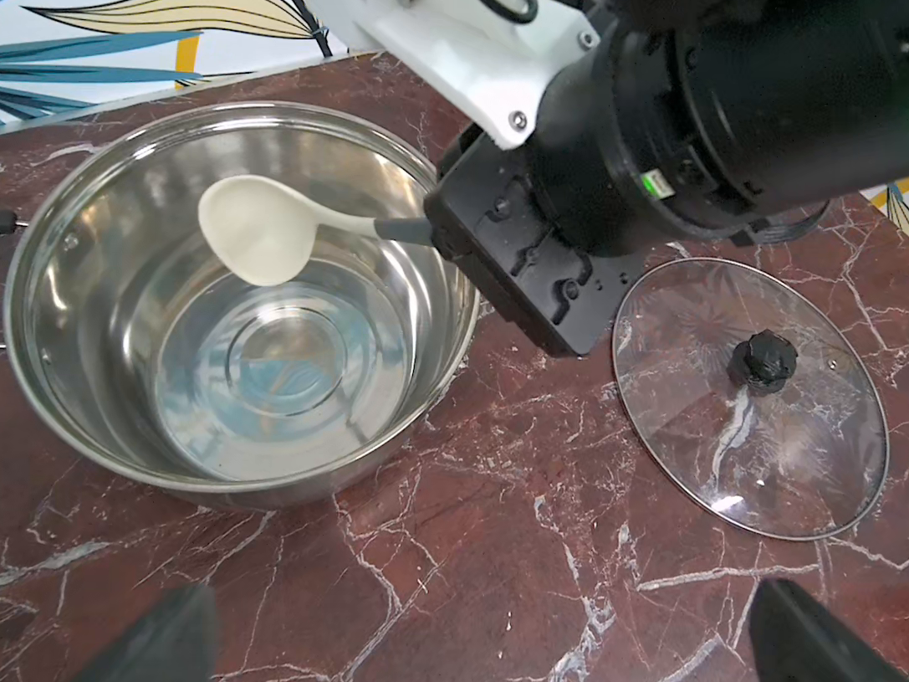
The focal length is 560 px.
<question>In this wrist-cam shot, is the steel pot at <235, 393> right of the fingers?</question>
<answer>no</answer>
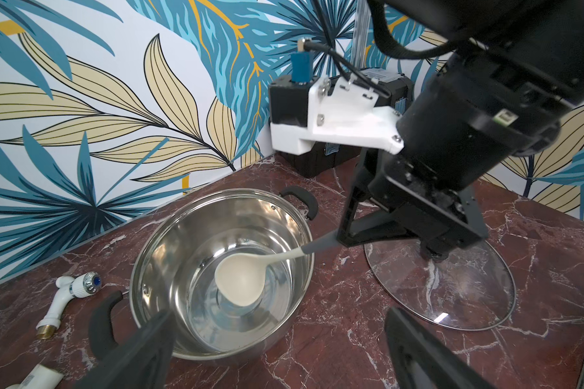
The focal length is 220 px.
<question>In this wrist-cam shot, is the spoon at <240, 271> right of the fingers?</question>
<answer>no</answer>
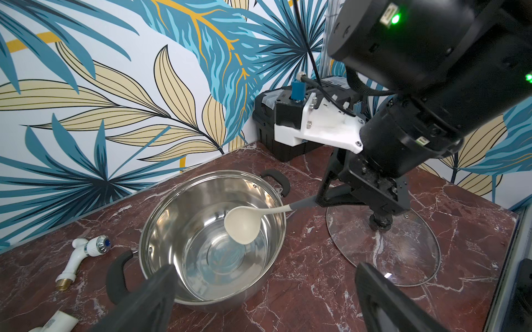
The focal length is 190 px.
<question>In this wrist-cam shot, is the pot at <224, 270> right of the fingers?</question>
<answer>no</answer>
